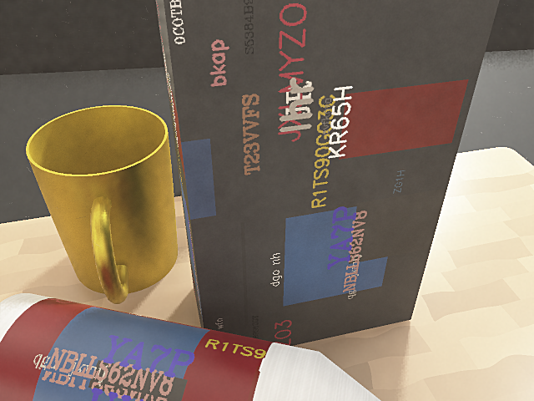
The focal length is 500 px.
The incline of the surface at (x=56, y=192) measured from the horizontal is 88 deg.
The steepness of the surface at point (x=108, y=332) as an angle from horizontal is 10 deg.
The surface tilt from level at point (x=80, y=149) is 88 deg.
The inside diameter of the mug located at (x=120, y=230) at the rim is 78 millimetres.
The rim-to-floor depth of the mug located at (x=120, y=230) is 92 millimetres.
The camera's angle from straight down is 52 deg.
